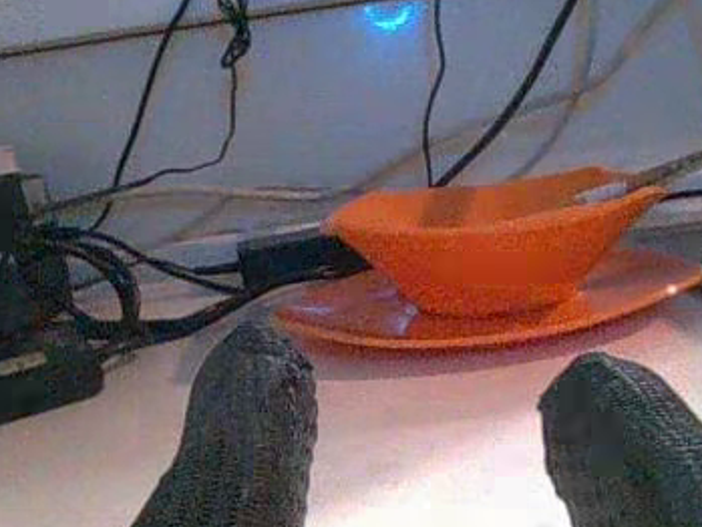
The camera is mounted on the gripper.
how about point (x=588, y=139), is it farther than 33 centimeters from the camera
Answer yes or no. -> yes
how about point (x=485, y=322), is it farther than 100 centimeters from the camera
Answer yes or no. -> no
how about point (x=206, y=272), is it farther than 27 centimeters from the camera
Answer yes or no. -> yes
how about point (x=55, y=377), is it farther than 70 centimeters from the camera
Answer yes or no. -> no
